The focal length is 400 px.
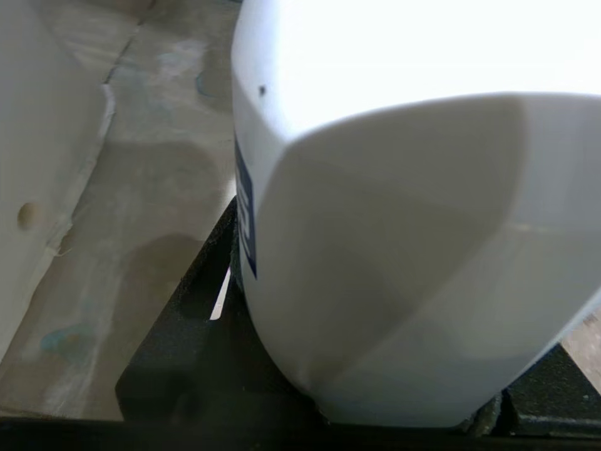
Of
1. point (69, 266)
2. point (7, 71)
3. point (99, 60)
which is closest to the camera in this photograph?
point (7, 71)

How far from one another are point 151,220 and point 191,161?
58mm

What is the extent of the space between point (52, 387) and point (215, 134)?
20.7 centimetres

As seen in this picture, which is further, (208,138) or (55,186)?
(208,138)

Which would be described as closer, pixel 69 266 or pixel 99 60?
pixel 69 266

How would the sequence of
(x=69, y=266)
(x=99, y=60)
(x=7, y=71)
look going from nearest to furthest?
(x=7, y=71) → (x=69, y=266) → (x=99, y=60)

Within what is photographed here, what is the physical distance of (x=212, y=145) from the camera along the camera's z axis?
0.322 m

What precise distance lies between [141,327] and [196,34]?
28.3 cm

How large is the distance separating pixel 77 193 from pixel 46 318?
0.088 m

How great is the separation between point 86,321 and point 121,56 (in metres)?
0.235

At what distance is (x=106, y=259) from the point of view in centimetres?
26.5

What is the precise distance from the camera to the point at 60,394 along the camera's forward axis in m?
0.221

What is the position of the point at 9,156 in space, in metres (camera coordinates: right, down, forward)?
(-0.154, -0.037, 0.212)

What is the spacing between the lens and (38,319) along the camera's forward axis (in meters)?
0.240

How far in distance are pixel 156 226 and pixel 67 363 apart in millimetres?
100

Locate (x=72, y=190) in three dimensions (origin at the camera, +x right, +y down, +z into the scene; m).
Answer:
(-0.157, -0.024, 0.277)

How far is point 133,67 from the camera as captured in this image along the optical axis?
1.143ft

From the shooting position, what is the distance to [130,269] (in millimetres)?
264

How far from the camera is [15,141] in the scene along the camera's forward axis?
0.216 m

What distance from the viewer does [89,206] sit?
0.920 ft

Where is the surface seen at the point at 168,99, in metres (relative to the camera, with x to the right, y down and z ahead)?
(-0.111, -0.107, 0.339)

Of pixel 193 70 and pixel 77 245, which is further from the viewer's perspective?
pixel 193 70

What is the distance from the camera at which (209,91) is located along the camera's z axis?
35.3cm
